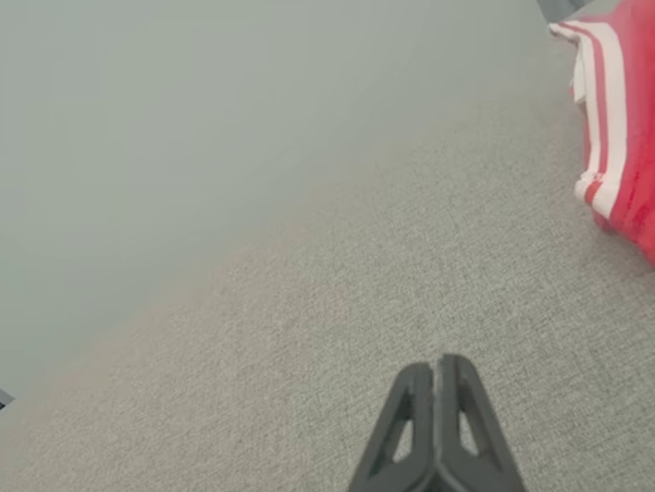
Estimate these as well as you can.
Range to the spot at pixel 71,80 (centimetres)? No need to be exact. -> ~74 cm.
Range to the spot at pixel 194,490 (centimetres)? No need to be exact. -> ~29 cm.
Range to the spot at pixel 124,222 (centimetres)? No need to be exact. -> ~84 cm.
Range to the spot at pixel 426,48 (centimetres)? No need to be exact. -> ~72 cm.
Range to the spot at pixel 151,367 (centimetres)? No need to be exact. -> ~42 cm.
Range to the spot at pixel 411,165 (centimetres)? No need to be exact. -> ~38 cm.
